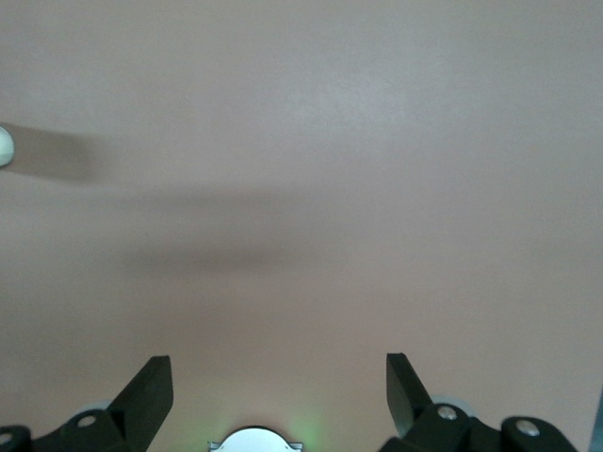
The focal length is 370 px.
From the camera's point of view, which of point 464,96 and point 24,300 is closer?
point 464,96

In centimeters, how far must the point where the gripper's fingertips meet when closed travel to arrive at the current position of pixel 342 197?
46.2

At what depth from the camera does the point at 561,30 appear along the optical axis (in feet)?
1.815

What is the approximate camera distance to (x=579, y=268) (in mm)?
644

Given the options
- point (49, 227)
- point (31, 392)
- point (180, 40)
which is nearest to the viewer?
point (180, 40)

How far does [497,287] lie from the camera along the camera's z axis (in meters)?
0.650

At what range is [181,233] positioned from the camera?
0.615m

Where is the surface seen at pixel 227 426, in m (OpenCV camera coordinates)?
(-0.148, 0.387, 0.705)

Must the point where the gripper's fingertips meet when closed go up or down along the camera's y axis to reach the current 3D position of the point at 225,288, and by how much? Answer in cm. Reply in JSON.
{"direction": "down", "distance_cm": 4.7}

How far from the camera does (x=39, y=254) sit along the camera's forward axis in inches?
24.29

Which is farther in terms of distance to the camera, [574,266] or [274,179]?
[574,266]

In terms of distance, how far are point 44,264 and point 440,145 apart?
696 millimetres

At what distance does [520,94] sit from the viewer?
574mm

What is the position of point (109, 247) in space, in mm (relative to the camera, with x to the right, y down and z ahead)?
(-330, 34, 617)

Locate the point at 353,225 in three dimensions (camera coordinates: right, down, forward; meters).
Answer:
(0.085, -0.003, 0.618)

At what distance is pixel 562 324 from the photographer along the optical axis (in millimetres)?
669

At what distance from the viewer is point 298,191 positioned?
0.603 meters

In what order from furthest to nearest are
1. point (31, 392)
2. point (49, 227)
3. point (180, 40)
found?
point (31, 392) > point (49, 227) > point (180, 40)

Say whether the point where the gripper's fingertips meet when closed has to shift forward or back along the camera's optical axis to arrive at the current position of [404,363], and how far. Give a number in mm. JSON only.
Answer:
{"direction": "back", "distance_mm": 28}

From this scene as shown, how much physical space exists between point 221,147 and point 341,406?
0.529 m

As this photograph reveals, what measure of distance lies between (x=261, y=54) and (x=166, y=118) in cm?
17.8

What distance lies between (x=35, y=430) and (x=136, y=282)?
0.373 metres

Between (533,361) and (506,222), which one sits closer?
(506,222)

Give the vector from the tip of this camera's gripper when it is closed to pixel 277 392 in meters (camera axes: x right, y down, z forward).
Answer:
(-0.039, 0.253, 0.526)

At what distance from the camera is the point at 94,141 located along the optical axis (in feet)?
1.891

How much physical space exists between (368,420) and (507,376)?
0.916ft

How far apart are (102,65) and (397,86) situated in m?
0.454
